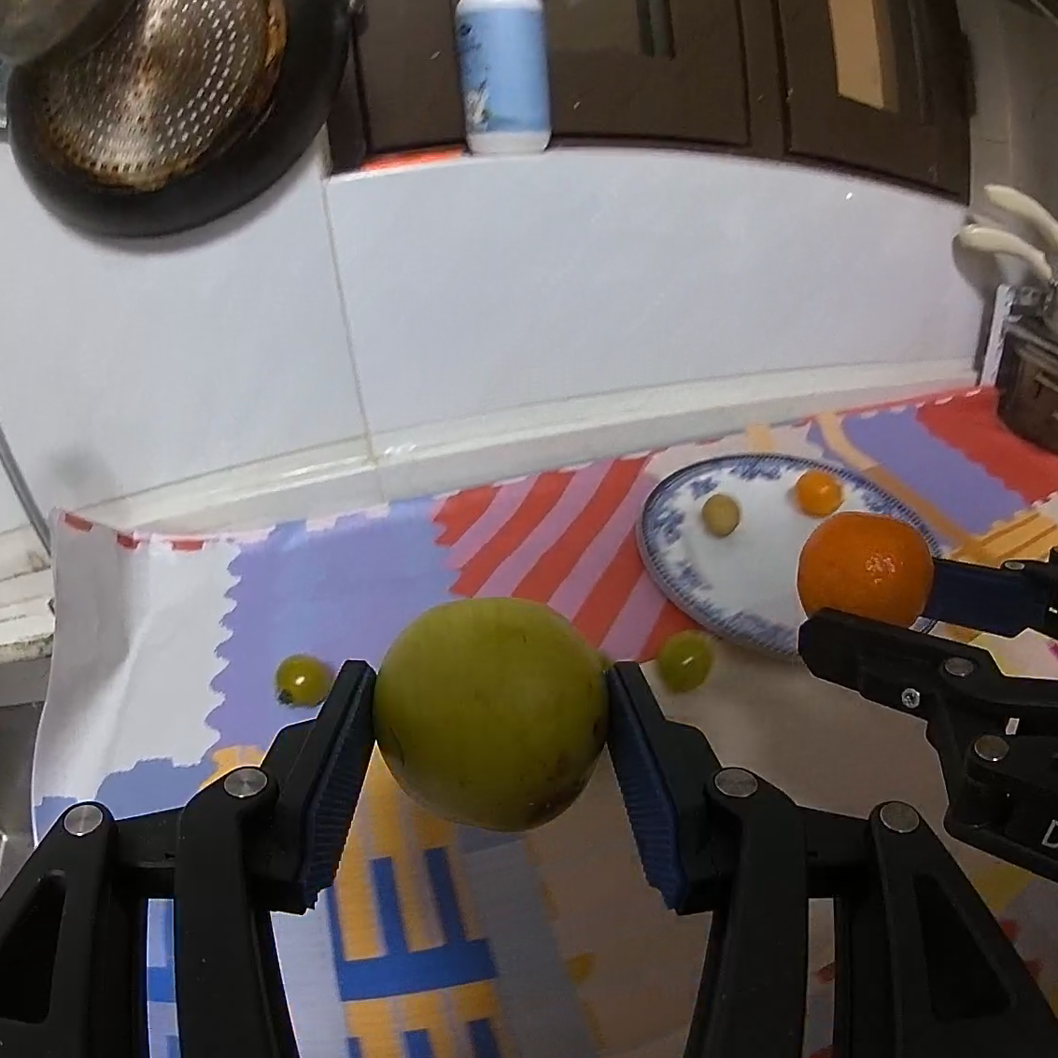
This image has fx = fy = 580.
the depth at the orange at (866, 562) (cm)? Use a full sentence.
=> The distance from the camera to the orange at (866, 562) is 11.9 centimetres.
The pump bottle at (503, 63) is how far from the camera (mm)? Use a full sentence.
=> The depth of the pump bottle at (503, 63) is 284 millimetres.
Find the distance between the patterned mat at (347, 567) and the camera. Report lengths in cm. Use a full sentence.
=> From the lens, the patterned mat at (347, 567) is about 37.7 centimetres away.
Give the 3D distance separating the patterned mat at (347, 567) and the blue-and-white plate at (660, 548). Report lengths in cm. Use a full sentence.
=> The 3D distance between the patterned mat at (347, 567) and the blue-and-white plate at (660, 548) comes to 20.4 centimetres.
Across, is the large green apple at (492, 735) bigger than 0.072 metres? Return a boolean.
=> false
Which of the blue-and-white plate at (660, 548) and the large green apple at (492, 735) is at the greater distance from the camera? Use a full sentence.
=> Of the blue-and-white plate at (660, 548) and the large green apple at (492, 735), the more remote from the camera is the blue-and-white plate.
